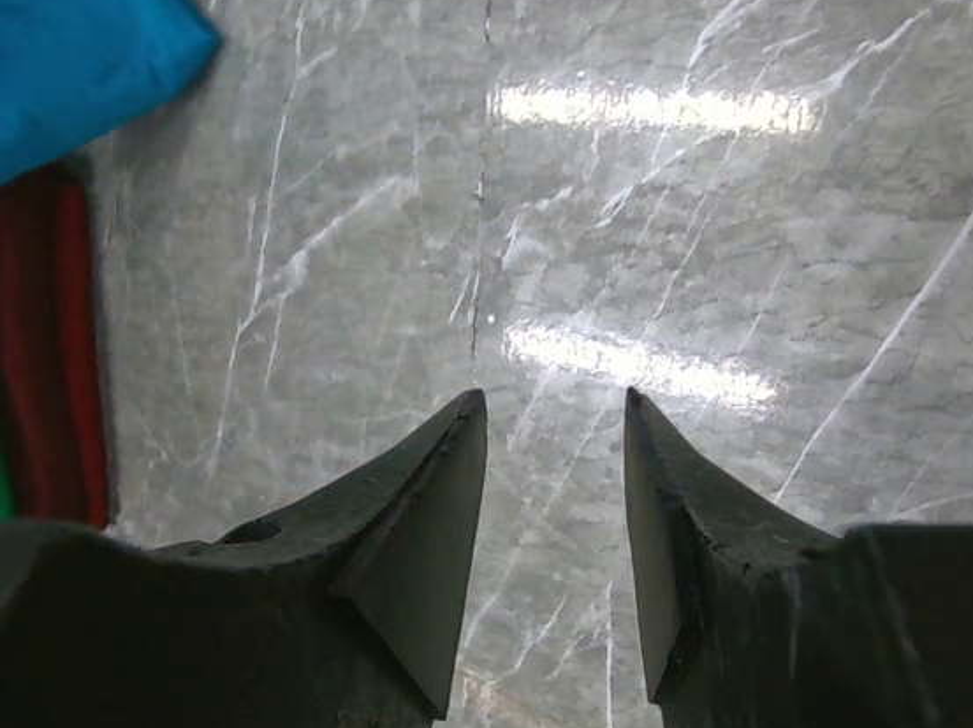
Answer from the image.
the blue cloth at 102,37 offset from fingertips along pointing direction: 247 mm
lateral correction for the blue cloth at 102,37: left: 235 mm
